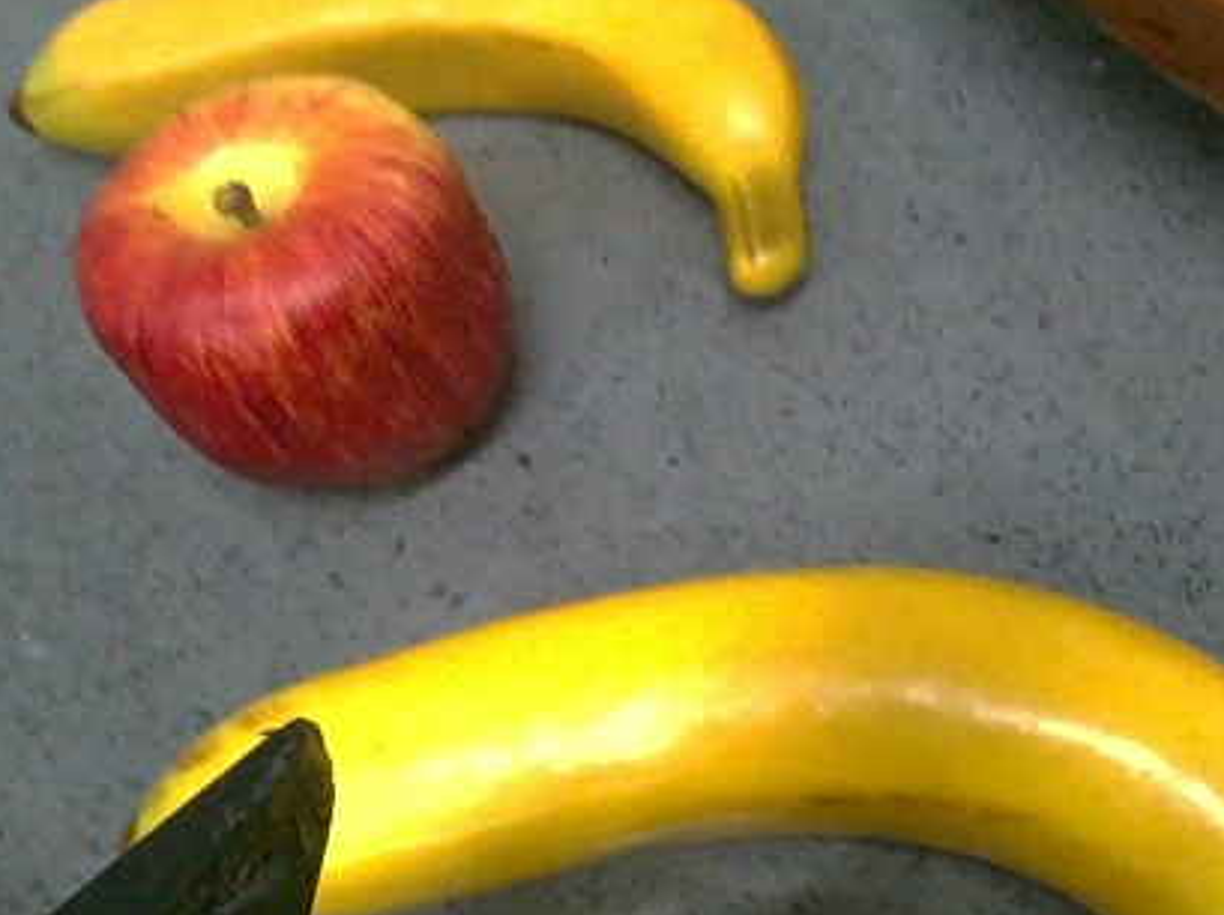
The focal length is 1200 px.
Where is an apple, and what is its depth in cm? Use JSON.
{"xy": [294, 276], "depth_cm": 18.4}
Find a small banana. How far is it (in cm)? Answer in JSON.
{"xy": [459, 10], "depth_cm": 26.4}
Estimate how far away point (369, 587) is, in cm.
22.2
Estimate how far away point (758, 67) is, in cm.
24.7
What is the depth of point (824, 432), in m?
0.231
